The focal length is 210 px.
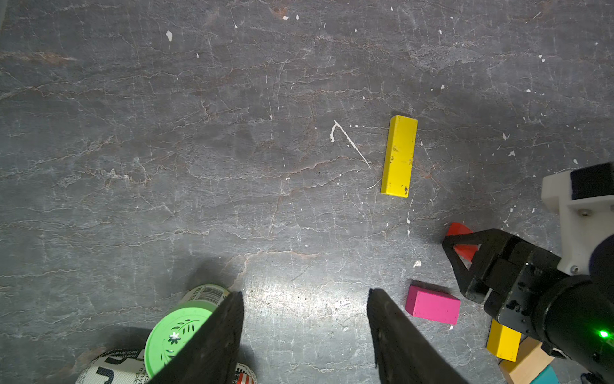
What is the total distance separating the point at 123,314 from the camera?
0.21 m

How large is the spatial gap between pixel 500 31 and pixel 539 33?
6.6cm

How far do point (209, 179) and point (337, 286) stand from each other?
0.18m

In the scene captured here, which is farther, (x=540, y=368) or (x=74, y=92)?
(x=540, y=368)

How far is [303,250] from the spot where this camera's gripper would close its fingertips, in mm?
151

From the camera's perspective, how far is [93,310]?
21.1 cm

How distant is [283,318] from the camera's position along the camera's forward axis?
0.784 feet

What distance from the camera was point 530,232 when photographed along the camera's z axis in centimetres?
29.3

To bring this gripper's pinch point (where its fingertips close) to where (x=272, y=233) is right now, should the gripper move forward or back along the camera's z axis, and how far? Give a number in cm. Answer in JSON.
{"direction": "forward", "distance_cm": 14.5}

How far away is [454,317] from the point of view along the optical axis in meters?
0.26

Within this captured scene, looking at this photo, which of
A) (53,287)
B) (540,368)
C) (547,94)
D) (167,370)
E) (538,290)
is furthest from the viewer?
(547,94)

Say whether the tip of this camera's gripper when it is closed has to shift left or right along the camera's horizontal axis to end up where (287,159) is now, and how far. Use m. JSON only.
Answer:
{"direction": "left", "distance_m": 0.022}

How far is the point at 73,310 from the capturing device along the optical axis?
0.685 feet

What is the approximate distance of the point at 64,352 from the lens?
207 millimetres

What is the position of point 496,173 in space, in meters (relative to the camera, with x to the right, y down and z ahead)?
(0.255, -0.013, 0.288)

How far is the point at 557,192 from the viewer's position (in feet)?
0.61

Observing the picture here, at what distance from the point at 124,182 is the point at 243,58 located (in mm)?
176

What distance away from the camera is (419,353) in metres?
0.06

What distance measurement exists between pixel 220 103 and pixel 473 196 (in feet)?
1.09

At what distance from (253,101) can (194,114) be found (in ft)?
0.21

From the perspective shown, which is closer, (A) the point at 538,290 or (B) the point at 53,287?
(A) the point at 538,290

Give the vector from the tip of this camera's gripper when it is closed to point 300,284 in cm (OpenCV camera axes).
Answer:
(-0.7, 5.5, 14.8)

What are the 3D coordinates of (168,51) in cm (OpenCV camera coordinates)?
(-14.8, -13.4, 23.0)

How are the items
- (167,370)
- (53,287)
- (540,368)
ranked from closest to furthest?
1. (167,370)
2. (53,287)
3. (540,368)

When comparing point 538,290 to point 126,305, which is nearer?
point 538,290

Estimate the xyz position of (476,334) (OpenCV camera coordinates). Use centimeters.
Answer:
(21.9, 18.1, 27.6)

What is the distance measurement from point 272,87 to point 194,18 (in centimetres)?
10.8
